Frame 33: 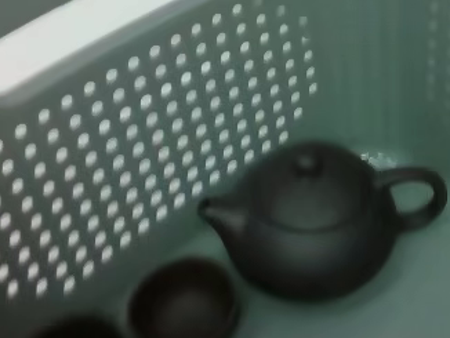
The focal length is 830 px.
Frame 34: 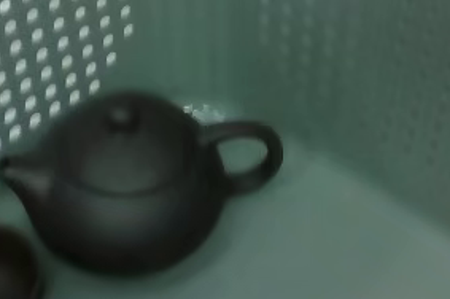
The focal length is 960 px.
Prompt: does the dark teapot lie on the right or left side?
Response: left

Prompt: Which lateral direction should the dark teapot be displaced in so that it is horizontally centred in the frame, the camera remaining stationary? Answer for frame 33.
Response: left

